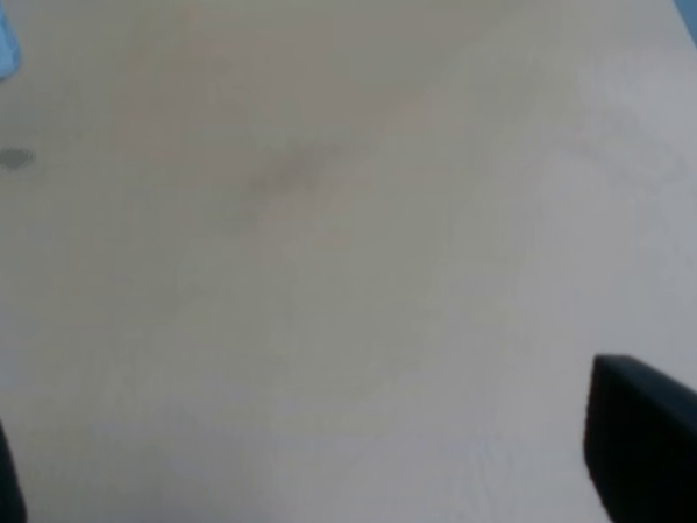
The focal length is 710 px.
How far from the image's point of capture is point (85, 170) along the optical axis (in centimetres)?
40.3

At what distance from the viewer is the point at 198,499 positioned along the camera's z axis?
301mm

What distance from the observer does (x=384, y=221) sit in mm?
378

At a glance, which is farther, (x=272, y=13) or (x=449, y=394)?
(x=272, y=13)

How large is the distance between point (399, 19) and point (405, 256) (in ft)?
0.611

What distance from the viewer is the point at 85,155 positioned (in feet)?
1.341

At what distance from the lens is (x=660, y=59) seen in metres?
0.440

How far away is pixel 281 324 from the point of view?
34.6cm

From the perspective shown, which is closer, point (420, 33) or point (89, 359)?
point (89, 359)

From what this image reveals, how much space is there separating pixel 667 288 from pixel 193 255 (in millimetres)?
237

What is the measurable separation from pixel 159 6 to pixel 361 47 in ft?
0.459

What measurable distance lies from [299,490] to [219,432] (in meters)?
0.045

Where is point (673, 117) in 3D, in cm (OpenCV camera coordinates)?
(18.6, -8.3, 41.3)

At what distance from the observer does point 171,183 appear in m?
0.397

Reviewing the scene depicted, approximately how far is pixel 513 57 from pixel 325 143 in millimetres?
134

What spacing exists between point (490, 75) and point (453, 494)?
0.256 meters

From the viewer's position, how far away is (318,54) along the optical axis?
0.452 meters

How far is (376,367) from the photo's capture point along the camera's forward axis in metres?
0.332

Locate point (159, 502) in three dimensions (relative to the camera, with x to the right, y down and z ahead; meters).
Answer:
(-0.079, 0.101, 0.301)

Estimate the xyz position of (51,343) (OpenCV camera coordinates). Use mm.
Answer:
(-142, 39, 345)
